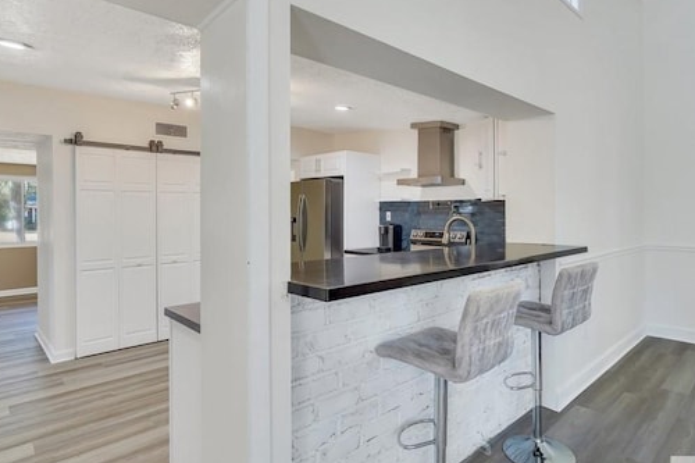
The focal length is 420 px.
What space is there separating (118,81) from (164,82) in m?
0.37

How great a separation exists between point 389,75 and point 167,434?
2484mm

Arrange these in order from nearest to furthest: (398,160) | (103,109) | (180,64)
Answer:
(180,64) → (103,109) → (398,160)

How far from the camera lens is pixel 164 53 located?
2.97m

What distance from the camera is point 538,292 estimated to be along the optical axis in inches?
110

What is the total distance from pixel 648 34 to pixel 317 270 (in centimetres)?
488

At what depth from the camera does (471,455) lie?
7.67 feet

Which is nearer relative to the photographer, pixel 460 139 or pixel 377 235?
pixel 460 139

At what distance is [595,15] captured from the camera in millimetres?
3334

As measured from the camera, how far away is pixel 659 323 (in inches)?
173

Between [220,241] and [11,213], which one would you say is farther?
[11,213]

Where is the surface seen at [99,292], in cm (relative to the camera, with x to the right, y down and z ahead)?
(-238, 58, 423)

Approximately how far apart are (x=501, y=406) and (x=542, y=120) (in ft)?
6.18

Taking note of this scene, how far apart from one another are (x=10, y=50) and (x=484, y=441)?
3959mm

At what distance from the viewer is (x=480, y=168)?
4676mm

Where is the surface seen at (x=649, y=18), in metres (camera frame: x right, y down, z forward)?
(3.24, -2.28, 4.30)

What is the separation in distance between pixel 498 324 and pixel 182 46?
8.59 ft

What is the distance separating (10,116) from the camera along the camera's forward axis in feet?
12.4

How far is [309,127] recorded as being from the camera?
5589 millimetres

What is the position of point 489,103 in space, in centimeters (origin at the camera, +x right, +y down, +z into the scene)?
(86, -77, 247)

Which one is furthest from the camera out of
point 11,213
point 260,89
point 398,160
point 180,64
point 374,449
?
point 11,213

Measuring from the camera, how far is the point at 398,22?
1.65 metres

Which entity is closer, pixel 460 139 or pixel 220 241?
pixel 220 241
